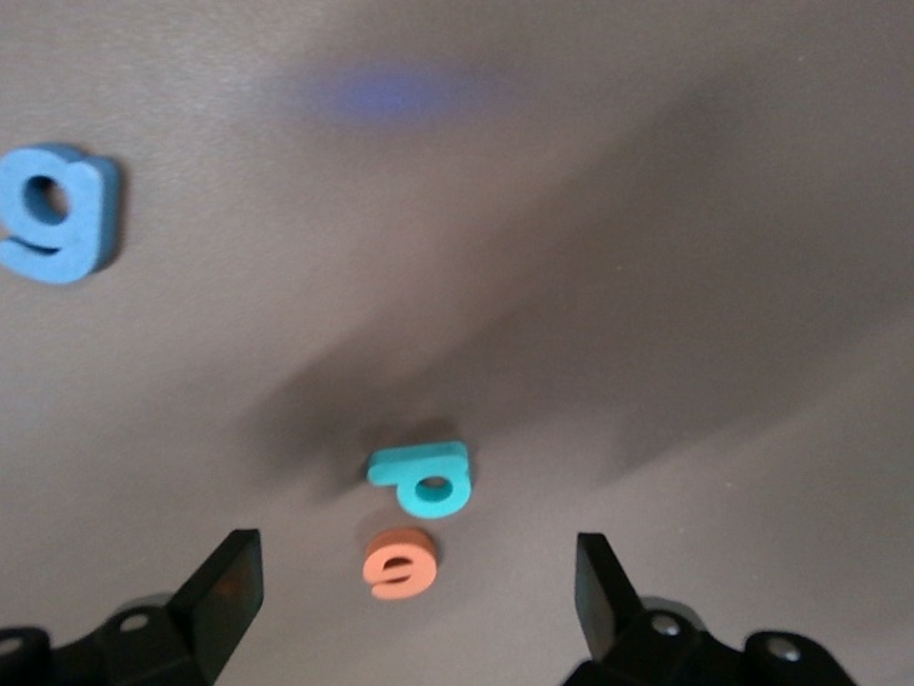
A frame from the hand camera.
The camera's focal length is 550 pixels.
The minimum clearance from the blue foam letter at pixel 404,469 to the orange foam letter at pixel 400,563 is 1.3cm.
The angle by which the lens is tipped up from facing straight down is 25°.
